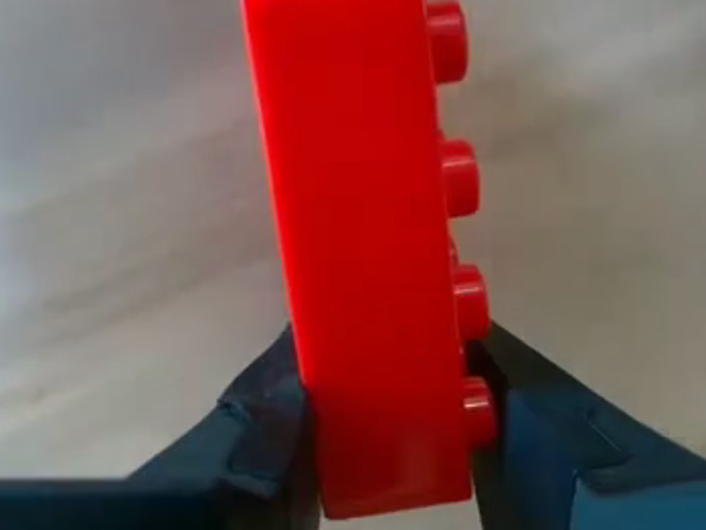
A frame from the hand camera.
(1) I'd like the distance from the camera to the red block located at (371, 235). Answer in m. Write "skip" for anything that's not in the picture.
Solution: 0.076 m.
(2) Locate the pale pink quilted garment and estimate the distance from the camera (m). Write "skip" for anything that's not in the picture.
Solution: skip
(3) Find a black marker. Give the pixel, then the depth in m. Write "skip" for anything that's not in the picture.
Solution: skip
(4) Find the depth of the point at (172, 518). Answer in m.
Solution: 0.035 m.
